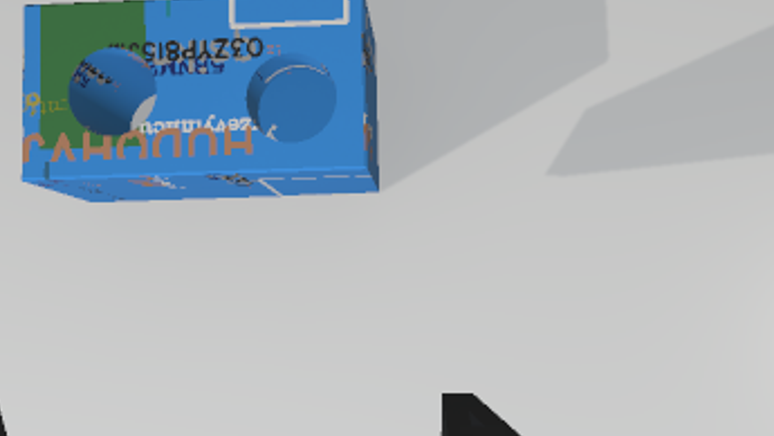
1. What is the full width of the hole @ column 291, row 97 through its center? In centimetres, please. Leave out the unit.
1.7
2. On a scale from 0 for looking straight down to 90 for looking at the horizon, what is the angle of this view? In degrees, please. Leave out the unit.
8
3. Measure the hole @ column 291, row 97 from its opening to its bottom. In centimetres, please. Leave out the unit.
1.0
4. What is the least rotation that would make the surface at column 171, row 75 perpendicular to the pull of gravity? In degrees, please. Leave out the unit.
0
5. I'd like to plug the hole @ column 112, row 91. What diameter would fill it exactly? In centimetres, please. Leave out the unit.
1.7
